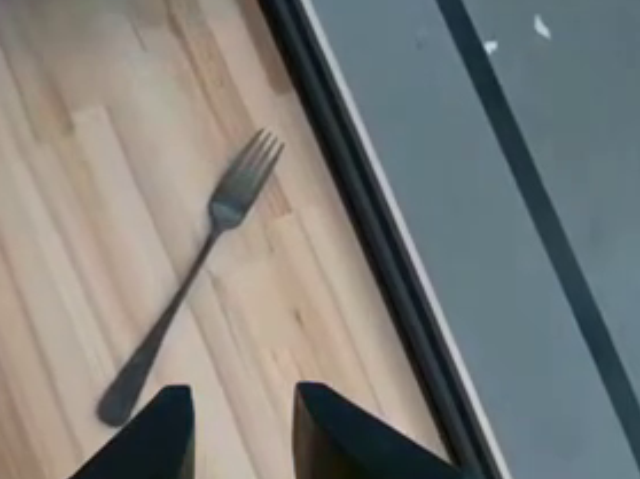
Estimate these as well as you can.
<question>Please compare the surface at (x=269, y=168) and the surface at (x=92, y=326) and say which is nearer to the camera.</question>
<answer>The surface at (x=92, y=326)</answer>
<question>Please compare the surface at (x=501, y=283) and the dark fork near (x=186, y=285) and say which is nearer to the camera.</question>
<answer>The dark fork near (x=186, y=285)</answer>
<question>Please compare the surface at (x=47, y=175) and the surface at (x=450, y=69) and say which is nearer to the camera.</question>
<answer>The surface at (x=47, y=175)</answer>
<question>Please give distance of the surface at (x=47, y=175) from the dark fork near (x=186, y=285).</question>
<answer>10.6 centimeters</answer>
